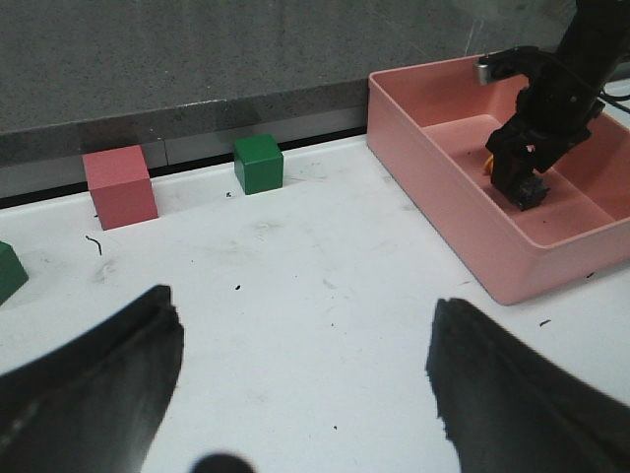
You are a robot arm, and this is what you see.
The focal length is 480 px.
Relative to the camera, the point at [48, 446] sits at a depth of 65 millimeters.
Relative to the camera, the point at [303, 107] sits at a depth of 606 millimeters.
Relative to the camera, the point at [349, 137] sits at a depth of 686 millimeters.
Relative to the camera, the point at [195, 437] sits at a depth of 378 millimeters.
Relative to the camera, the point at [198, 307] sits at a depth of 462 millimeters.
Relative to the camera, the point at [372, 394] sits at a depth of 412 millimeters.
